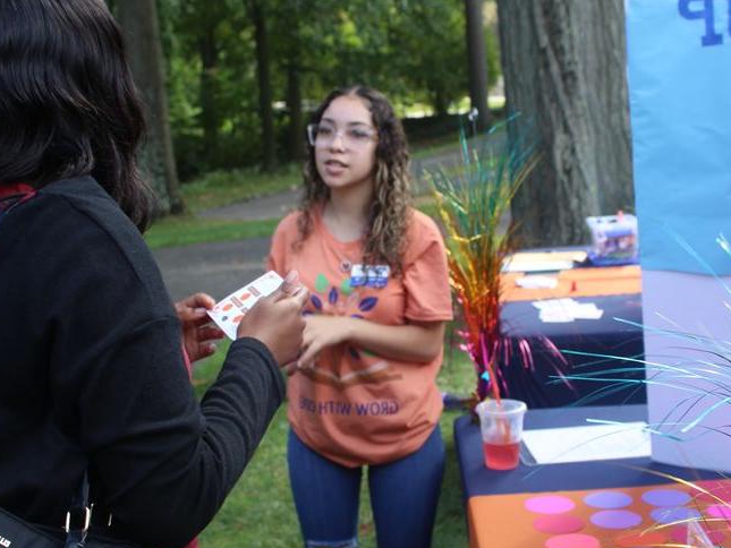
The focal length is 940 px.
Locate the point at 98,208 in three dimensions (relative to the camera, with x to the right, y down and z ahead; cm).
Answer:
(-33, -8, 117)

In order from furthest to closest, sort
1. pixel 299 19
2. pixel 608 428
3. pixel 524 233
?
pixel 299 19 → pixel 524 233 → pixel 608 428

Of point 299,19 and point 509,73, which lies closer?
point 509,73

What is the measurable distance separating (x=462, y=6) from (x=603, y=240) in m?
25.3

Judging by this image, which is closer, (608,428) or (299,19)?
(608,428)

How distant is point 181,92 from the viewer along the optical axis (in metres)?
23.7

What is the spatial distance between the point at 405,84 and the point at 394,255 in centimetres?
2721

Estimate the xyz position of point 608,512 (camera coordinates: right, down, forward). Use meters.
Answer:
(0.48, 0.47, 1.84)

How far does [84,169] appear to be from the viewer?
1232 mm

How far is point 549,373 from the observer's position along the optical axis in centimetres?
326

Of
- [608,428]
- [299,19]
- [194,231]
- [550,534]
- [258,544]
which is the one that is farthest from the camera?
[299,19]

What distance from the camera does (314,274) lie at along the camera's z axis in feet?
8.29

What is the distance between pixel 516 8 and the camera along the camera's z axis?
5.65 m

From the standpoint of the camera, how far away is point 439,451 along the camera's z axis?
255 cm

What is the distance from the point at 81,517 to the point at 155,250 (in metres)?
10.4

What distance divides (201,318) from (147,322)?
686 millimetres

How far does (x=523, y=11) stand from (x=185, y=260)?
19.8 ft

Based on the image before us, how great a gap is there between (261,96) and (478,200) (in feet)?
64.2

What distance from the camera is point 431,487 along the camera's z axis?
2526mm

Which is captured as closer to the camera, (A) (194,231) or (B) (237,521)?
(B) (237,521)

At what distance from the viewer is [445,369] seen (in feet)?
20.3

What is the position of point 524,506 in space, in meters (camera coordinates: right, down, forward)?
(0.33, 0.48, 1.91)

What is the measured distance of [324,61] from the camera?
81.9 feet
